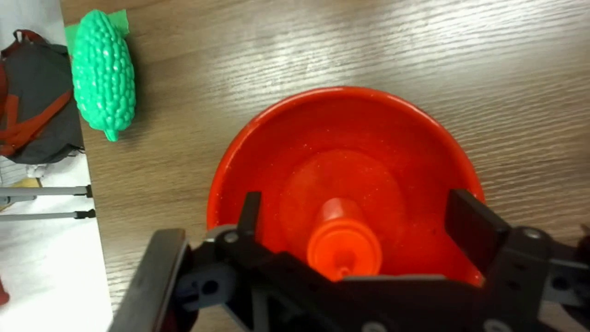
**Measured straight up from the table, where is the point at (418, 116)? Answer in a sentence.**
Its height is 5.3 cm.

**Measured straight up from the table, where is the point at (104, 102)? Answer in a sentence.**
It's 3.7 cm up.

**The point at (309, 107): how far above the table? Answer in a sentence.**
It's 4.7 cm up.

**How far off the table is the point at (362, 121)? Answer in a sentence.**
It's 2.9 cm up.

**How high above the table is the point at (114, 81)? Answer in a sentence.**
Its height is 3.4 cm.

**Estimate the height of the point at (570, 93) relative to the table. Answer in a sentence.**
Its height is 0.0 cm.

